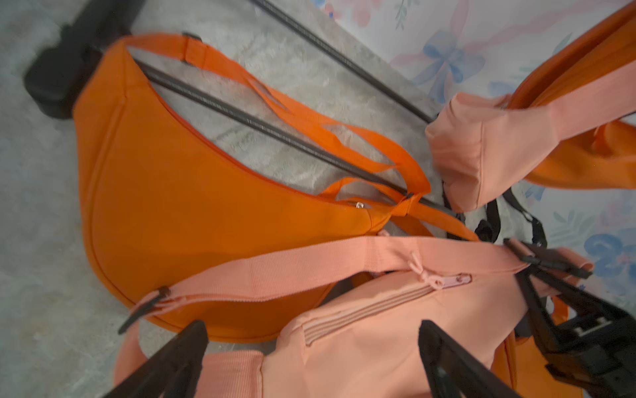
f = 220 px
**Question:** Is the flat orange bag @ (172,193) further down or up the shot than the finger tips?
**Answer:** up

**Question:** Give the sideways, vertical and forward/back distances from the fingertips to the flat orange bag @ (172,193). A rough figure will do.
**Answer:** left: 13 cm, up: 1 cm, forward: 12 cm

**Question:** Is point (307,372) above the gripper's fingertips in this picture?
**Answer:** no

